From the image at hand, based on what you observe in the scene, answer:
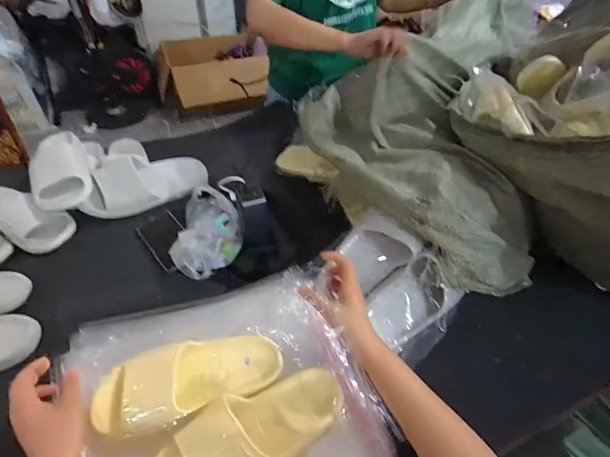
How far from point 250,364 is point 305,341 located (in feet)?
0.317

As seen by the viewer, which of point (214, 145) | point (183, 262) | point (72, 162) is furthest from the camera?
point (214, 145)

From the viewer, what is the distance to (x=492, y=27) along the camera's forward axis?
37.12 inches

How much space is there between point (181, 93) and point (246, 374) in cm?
244.2

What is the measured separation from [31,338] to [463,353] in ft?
3.828

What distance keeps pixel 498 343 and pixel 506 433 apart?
262 millimetres

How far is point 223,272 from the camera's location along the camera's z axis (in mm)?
664

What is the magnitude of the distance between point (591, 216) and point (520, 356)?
25.28 inches

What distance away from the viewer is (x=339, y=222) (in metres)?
0.703

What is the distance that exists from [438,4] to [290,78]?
1.629ft

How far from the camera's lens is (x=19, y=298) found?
607 millimetres

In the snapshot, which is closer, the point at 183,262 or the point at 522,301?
the point at 183,262

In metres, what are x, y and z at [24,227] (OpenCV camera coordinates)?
(-0.556, -0.002, 0.678)

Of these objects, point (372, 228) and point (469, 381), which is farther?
point (469, 381)

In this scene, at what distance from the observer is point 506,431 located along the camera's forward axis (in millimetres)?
1022

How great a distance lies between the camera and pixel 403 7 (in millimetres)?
1122

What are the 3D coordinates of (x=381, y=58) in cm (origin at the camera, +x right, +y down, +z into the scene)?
(15.4, -34.0, 68.3)

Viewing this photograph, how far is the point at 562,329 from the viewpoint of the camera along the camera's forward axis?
0.840 metres

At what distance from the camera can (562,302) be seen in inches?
31.57

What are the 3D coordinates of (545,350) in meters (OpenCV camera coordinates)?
(0.646, 0.327, 0.919)

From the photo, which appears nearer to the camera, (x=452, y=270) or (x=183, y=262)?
(x=452, y=270)

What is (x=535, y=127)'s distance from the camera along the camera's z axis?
501 mm

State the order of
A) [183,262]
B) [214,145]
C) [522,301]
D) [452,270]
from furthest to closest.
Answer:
[214,145], [522,301], [183,262], [452,270]
